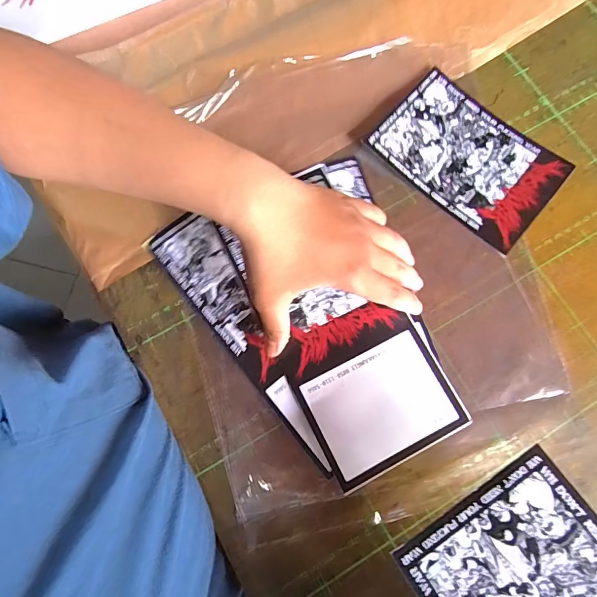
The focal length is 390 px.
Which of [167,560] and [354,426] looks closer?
[167,560]

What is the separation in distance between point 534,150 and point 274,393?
0.297 meters

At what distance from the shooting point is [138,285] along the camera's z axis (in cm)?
30.5

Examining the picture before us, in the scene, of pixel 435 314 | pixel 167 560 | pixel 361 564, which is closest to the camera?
pixel 167 560

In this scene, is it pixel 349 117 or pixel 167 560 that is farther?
pixel 349 117

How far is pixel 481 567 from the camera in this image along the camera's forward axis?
20.2cm

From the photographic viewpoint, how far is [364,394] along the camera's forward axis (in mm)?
283

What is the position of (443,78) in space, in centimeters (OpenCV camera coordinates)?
(12.8, -19.4, 34.7)

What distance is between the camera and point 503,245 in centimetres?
31.3

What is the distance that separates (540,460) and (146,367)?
25.7cm

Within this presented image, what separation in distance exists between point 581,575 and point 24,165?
1.221 ft

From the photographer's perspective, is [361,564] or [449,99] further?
[449,99]

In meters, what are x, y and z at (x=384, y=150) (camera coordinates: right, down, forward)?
(0.071, -0.123, 0.326)

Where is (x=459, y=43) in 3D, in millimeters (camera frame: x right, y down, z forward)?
(145, -230, 355)

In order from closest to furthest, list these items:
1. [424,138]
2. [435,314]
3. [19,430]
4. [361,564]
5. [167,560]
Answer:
[19,430] < [167,560] < [361,564] < [435,314] < [424,138]

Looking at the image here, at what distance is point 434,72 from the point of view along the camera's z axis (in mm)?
345

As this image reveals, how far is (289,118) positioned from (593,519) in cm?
33.6

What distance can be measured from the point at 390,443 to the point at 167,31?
1.321 feet

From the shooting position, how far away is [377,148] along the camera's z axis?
326 mm

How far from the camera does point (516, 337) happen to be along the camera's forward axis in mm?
299

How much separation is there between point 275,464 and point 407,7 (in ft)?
1.311

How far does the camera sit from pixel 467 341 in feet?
0.975

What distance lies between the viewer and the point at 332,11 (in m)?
0.359
